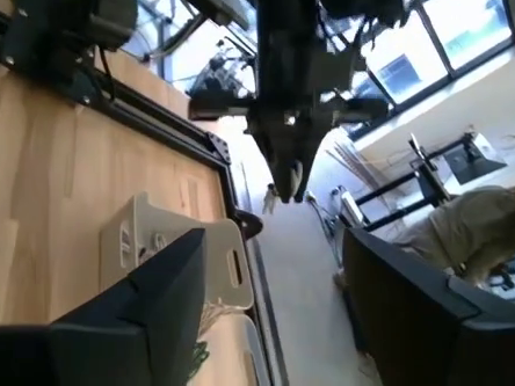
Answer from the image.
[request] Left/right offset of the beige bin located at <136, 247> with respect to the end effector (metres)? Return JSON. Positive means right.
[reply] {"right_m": -0.129}
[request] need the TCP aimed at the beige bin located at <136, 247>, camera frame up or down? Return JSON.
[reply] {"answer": "down"}
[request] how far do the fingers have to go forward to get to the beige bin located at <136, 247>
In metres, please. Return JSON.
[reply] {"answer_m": 0.262}
